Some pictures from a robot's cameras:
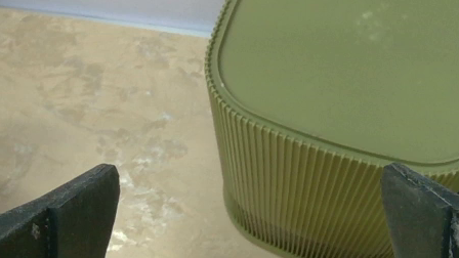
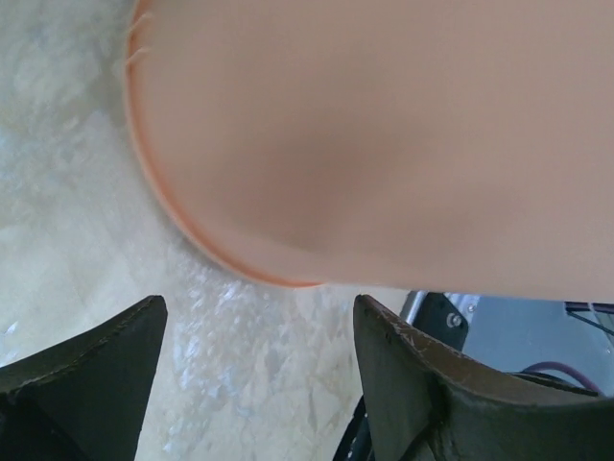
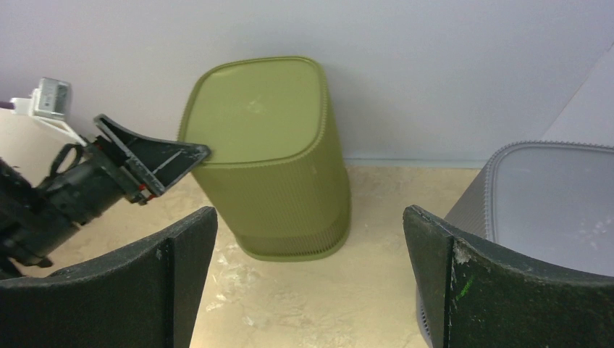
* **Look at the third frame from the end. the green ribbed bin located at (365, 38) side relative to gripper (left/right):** right
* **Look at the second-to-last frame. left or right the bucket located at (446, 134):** right
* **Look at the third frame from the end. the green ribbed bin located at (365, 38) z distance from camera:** 30 cm
